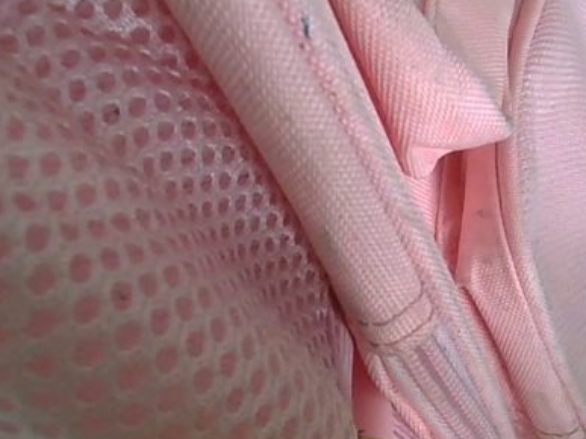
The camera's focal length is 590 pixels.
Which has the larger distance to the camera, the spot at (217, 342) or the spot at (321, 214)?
the spot at (321, 214)
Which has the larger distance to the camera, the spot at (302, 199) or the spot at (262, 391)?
the spot at (302, 199)
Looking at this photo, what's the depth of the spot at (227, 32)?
7.4cm
